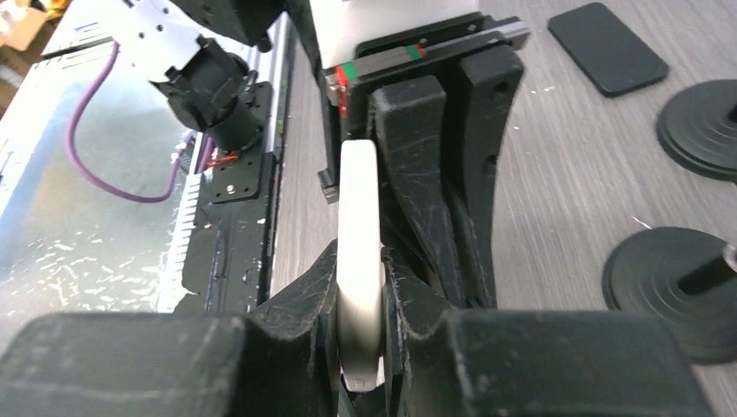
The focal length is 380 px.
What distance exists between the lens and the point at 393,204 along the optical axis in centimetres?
17.5

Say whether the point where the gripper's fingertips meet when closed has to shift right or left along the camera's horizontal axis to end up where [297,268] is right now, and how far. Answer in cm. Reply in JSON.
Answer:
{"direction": "left", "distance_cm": 7.7}

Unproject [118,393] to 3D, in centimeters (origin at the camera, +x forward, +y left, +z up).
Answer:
(3.0, 2.0, -1.5)

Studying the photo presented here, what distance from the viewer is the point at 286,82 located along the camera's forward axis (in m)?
0.56

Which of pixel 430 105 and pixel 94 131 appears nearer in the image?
pixel 430 105

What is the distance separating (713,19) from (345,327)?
57.0cm

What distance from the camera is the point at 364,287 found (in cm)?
9.8

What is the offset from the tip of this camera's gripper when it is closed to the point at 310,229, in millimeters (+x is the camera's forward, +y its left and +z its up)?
(282, 65, -6)

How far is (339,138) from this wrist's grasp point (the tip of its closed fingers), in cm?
5.0

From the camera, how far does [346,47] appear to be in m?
0.12

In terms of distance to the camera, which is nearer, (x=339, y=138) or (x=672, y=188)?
(x=339, y=138)

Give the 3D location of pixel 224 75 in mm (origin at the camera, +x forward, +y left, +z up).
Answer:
(411, 160, 148)

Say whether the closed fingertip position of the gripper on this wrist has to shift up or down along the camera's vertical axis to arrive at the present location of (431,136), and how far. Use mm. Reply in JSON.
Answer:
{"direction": "up", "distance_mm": 42}

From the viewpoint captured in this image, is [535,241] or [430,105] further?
[535,241]

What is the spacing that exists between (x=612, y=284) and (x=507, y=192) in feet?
0.42

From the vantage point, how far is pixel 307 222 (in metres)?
0.44

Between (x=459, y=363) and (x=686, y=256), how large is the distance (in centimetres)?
37.3

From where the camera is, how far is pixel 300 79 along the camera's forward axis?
1.834ft

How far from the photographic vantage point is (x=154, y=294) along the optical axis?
0.44 meters

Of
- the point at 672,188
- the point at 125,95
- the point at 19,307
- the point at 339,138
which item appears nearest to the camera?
the point at 339,138

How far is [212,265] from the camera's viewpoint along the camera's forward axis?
44.0 cm

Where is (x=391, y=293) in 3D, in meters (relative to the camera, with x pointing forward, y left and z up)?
(0.094, -0.005, -0.021)

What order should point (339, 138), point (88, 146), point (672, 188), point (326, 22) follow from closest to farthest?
point (326, 22)
point (339, 138)
point (672, 188)
point (88, 146)

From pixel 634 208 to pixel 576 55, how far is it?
20.4cm

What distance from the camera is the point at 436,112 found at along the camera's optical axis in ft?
0.40

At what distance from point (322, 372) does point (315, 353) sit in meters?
0.01

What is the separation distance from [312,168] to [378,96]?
0.36 meters
